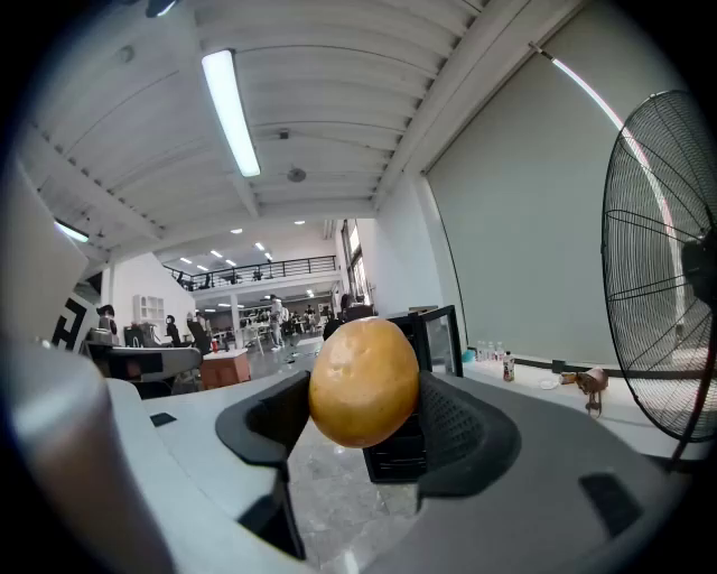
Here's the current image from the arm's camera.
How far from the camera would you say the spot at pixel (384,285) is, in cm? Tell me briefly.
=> Looks like 318 centimeters.
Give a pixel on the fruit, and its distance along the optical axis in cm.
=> (364,382), 7 centimeters
